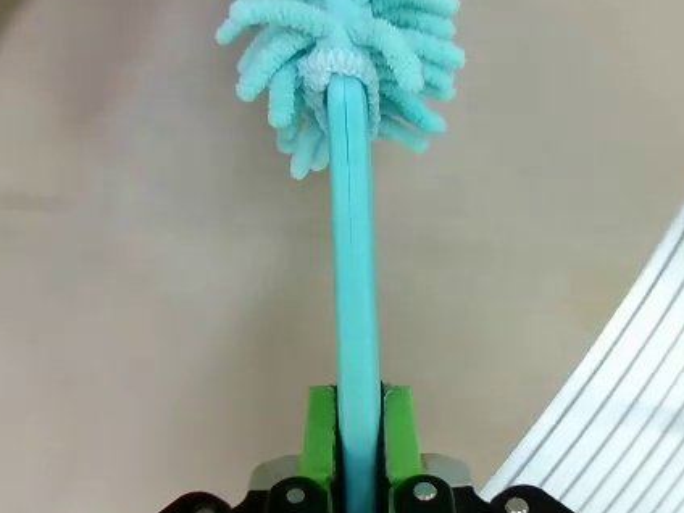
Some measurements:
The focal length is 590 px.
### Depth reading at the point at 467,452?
34.2 cm

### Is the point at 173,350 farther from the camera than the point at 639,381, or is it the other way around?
the point at 639,381

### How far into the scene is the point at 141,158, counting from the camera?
31.0 cm

